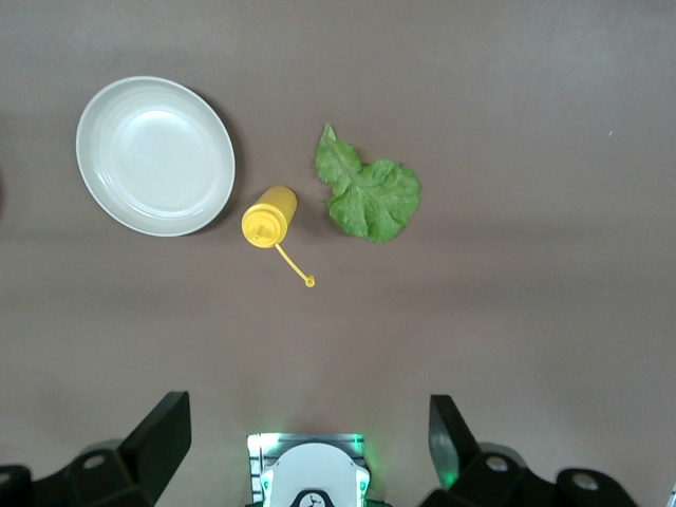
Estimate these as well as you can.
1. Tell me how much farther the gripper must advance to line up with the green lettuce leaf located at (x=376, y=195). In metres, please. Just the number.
0.395
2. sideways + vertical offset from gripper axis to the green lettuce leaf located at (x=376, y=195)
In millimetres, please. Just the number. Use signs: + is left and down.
-63, -94
